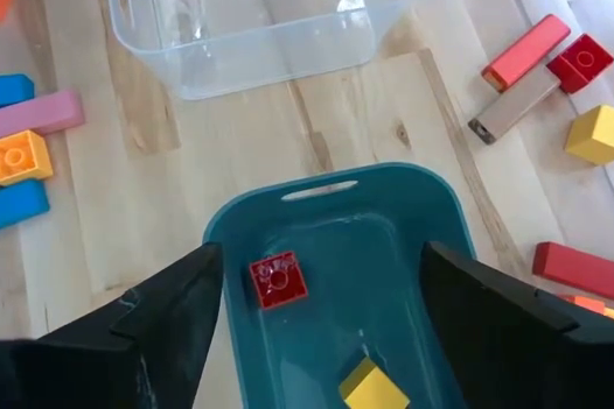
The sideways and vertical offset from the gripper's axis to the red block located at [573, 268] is seven inches to the right and three inches down.
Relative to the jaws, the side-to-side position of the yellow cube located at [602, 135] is eight inches to the right.
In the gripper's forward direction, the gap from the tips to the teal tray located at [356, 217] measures six inches.
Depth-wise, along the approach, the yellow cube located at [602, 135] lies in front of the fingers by seven inches.
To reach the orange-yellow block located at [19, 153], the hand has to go left.
